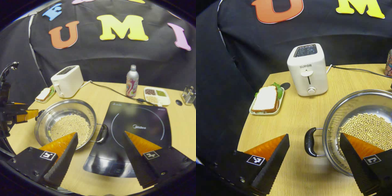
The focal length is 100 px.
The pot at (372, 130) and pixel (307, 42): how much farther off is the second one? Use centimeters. 24.9 cm
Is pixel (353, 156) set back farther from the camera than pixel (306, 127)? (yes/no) No
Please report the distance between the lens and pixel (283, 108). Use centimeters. 37.1 cm
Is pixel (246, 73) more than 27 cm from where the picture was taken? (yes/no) Yes
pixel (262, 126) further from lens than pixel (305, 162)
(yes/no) Yes
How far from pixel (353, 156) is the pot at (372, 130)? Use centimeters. 19.2 cm
